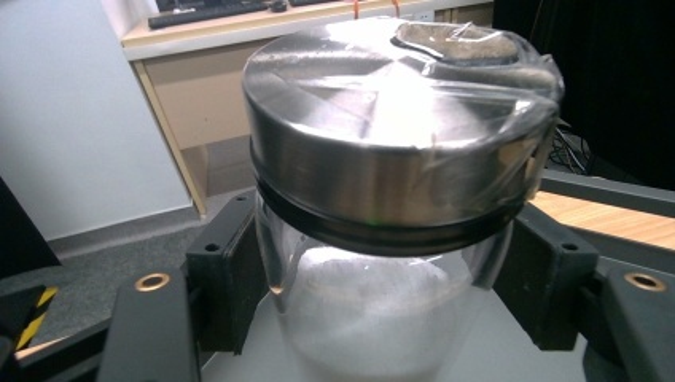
Checking: how far is the spot at pixel <600, 145> from my camera right now, in centimetres?
About 124 cm
Please determine whether the spot at pixel <608, 29> is closer to the camera than the spot at pixel <124, 202>.
Yep
Along the viewing direction, how far away is the spot at pixel <120, 51>, in centimetres?
About 118 cm
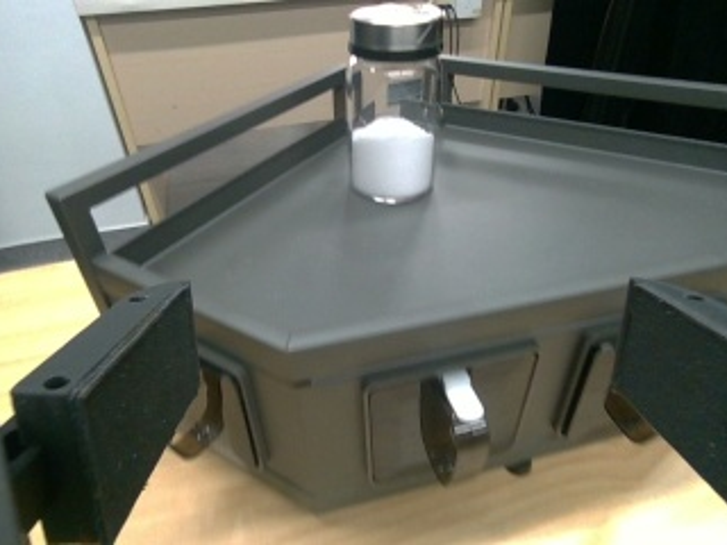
Checking: how far is the spot at pixel <201, 214> from my camera right now, in centimetres?
About 30 cm
Please determine whether the spot at pixel <491, 151> is closer to the camera than the spot at pixel <257, 175>.
Nope
Along the viewing direction, how far away is the spot at pixel <73, 325>, in centimetres?
About 37 cm
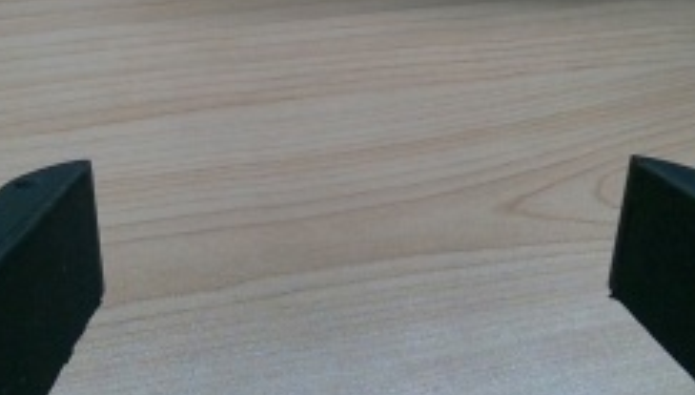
Checking: how far is the spot at pixel <567, 107> from my camera right now, in centimetres?
About 21 cm
Please determine whether the spot at pixel <664, 178> is closer to the camera than the spot at pixel <636, 144>.
Yep
Along the viewing direction, how far away is the spot at pixel <556, 121>, in centimetres?
About 21 cm
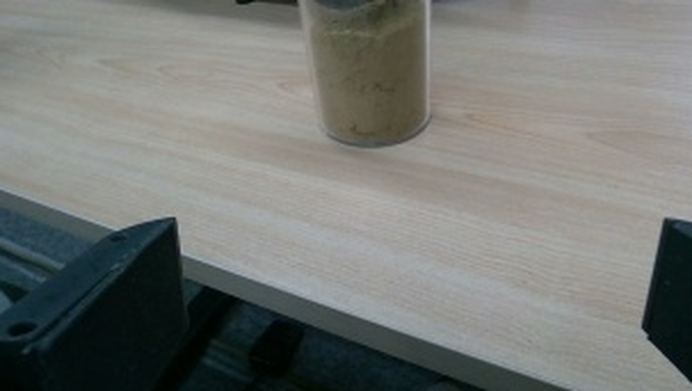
Checking: how far is the spot at pixel <604, 273> from my camera right now, in centimetres?
About 17 cm
Please determine whether the spot at pixel <375, 138> is closer to the camera than the spot at pixel <457, 296>.
Nope
Along the viewing direction, how far away is the spot at pixel <528, 321>, in centimetres?
About 16 cm
